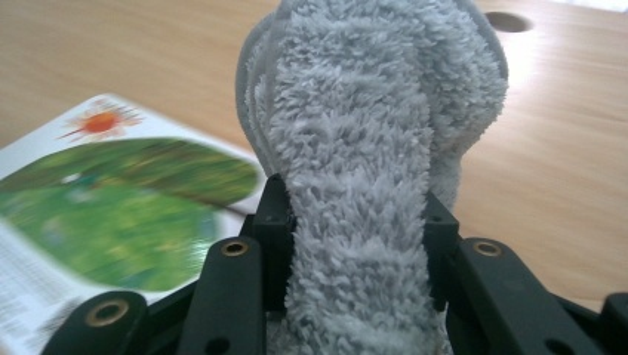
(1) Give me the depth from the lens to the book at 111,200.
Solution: The depth is 16.4 cm.
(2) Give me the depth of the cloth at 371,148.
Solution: The depth is 7.5 cm.
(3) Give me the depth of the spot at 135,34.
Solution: The depth is 31.4 cm.
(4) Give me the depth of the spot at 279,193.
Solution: The depth is 8.6 cm.
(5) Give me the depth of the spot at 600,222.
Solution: The depth is 17.0 cm.
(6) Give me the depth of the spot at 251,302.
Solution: The depth is 5.4 cm.
